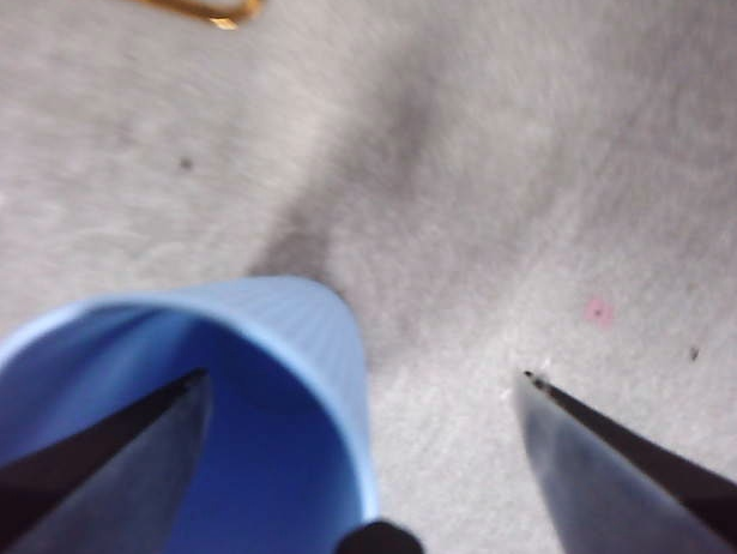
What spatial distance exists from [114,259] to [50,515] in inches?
5.91

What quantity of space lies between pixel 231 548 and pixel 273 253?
10.0cm

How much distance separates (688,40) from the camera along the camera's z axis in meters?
0.182

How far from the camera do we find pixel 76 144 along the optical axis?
202 millimetres

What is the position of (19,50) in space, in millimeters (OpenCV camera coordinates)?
(-127, -83, 198)

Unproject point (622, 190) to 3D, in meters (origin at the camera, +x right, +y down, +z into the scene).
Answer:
(0.089, -0.031, 0.190)

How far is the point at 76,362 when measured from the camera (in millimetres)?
122

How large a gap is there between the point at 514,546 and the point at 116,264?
0.189 m

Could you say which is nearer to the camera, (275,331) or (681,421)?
(275,331)

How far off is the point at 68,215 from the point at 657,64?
0.218 m

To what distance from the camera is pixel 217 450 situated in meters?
0.181

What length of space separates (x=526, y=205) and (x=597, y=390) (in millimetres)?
74

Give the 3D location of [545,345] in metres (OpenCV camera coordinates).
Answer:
(0.066, 0.026, 0.200)

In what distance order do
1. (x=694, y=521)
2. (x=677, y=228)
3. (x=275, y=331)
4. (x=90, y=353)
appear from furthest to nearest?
(x=677, y=228)
(x=90, y=353)
(x=275, y=331)
(x=694, y=521)

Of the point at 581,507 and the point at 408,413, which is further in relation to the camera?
the point at 408,413

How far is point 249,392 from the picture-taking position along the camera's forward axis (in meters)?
0.211

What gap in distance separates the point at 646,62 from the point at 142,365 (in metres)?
0.189

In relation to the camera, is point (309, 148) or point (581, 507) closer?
point (581, 507)

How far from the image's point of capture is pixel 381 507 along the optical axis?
214 millimetres

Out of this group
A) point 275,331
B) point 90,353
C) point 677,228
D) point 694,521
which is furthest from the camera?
point 677,228

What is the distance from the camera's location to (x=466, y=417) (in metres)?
0.206

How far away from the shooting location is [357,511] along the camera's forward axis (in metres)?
0.117

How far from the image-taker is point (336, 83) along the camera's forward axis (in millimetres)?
192
